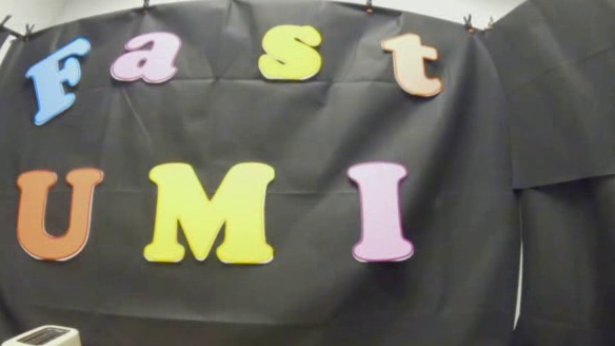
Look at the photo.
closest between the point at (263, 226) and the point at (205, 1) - The point at (263, 226)
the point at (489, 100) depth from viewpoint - 100.2 cm
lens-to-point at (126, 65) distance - 100.8 cm
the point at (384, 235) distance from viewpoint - 85.4 cm
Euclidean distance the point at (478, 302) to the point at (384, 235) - 35.7 cm
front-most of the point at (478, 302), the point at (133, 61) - The point at (478, 302)
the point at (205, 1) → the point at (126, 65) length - 42.0 cm
